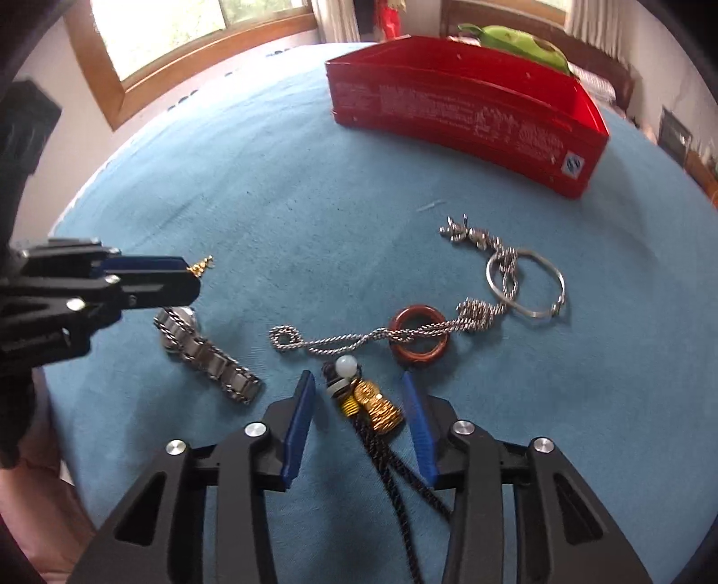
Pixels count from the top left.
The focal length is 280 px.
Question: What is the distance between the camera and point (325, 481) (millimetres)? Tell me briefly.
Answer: Along the camera's viewing axis, point (325, 481) is 104 millimetres out.

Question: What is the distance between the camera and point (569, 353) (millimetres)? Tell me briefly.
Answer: Along the camera's viewing axis, point (569, 353) is 114 millimetres out.

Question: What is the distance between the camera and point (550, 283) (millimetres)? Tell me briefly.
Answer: Along the camera's viewing axis, point (550, 283) is 132 millimetres out.

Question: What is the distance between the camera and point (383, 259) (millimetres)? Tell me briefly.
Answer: Along the camera's viewing axis, point (383, 259) is 149 millimetres out.

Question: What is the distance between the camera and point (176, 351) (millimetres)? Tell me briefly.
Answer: Along the camera's viewing axis, point (176, 351) is 137 millimetres out.

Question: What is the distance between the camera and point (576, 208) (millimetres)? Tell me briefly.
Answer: Along the camera's viewing axis, point (576, 208) is 157 millimetres out.

